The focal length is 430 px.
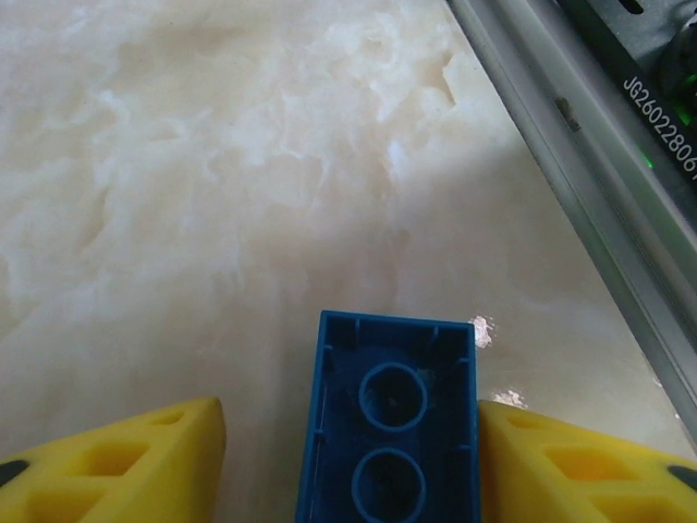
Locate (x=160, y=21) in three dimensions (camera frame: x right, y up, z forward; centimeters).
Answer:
(-7.4, 10.0, 17.4)

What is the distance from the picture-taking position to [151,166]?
139 mm

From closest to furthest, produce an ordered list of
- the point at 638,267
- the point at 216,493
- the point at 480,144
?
1. the point at 216,493
2. the point at 638,267
3. the point at 480,144

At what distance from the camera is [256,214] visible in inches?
5.08

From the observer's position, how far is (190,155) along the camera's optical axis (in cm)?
14.0

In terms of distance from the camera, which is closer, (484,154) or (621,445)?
(621,445)

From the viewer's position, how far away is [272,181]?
135mm

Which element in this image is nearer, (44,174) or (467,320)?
(467,320)

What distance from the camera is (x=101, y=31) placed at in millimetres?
172

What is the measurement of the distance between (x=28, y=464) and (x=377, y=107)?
134mm

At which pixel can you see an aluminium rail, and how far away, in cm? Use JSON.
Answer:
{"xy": [589, 163], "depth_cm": 13.6}

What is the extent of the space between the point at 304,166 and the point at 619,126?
10.0 cm

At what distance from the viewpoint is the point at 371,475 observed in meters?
0.086

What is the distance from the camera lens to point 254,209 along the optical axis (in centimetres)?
13.0

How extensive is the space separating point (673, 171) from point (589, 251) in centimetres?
4.3

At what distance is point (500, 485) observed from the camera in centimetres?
7.7

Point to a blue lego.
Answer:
[391, 426]

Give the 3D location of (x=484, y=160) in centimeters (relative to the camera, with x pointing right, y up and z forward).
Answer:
(4.6, 3.3, 13.7)

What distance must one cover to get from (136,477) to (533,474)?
59 millimetres
